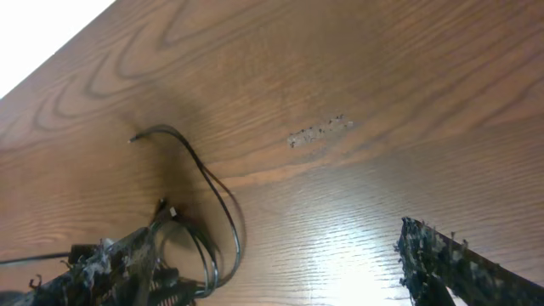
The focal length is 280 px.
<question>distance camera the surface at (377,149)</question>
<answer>30.2 cm</answer>
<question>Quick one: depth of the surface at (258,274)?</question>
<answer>38.8 cm</answer>
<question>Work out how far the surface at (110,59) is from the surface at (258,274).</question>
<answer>42.2 cm</answer>
